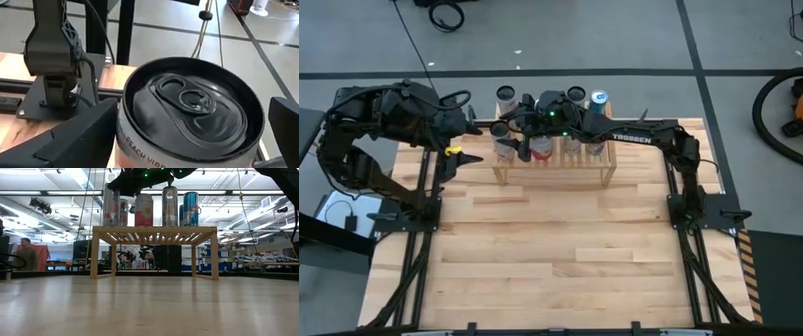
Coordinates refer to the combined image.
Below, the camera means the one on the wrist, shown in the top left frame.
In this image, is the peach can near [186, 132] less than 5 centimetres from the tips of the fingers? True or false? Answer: True.
